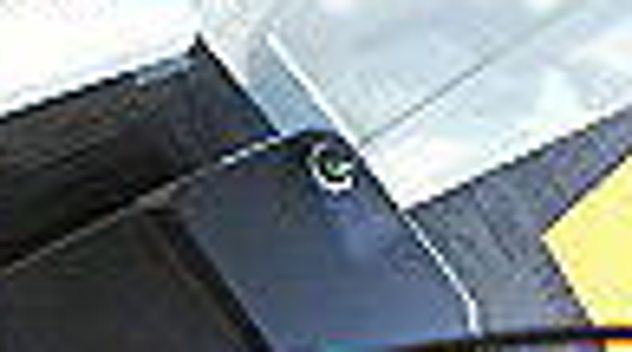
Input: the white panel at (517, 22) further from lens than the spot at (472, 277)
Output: no
